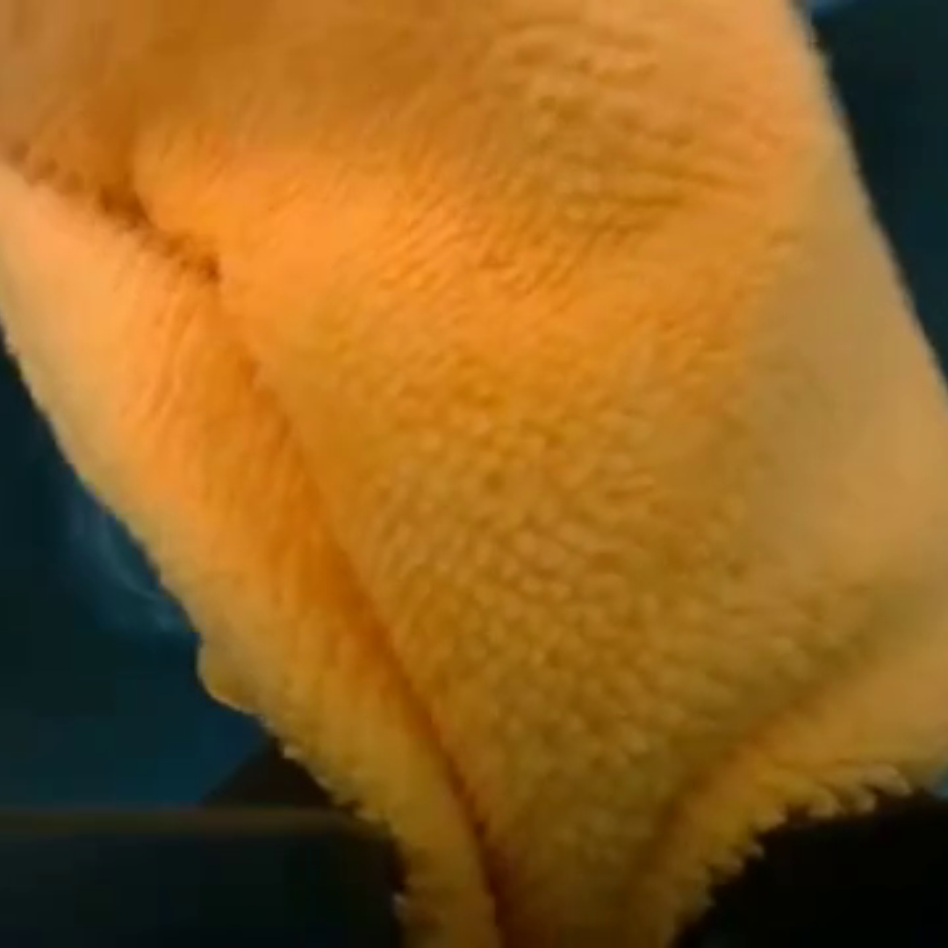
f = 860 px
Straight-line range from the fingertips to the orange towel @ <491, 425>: 5.7 cm.
